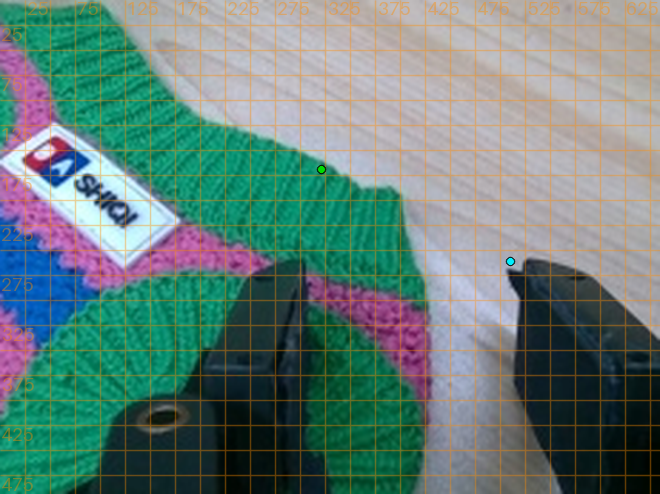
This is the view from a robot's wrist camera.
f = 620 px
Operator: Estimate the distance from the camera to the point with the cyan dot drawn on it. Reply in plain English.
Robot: I'd estimate 12.1 centimeters.
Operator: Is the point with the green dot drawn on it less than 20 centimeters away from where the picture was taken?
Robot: yes
